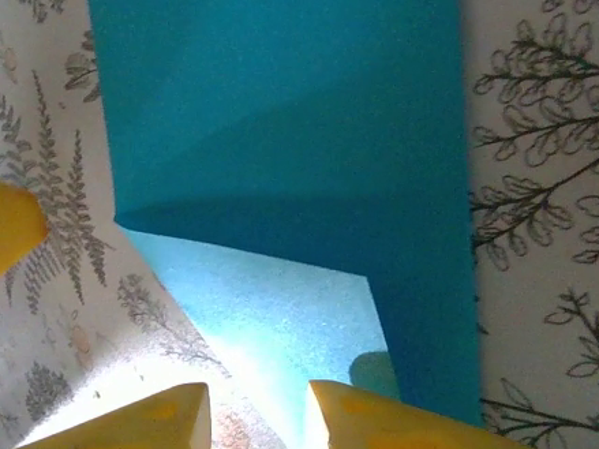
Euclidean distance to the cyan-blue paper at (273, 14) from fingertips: 3 in
